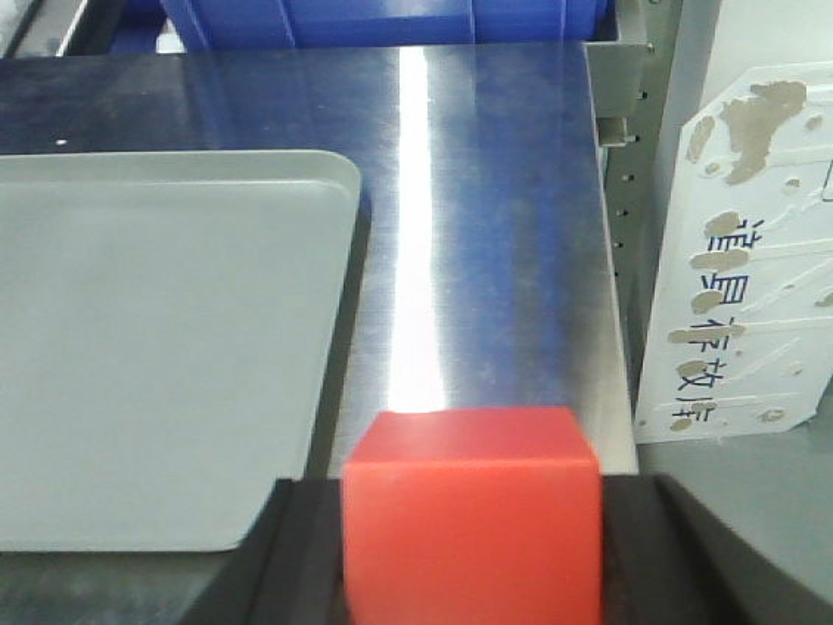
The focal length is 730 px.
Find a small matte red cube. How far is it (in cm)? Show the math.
Pixel: (472, 547)
Edges: (344, 559), (601, 556)
Size in the image = sqrt((601 - 344)^2 + (559 - 556)^2) = 257 px
Real size ≈ 3.2 cm
Distance = focal length * real size / size in the image = 730 * 3.2 / 257 = 9.1 cm
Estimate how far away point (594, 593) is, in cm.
9.4
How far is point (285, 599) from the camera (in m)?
0.084
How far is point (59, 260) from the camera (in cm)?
38.2
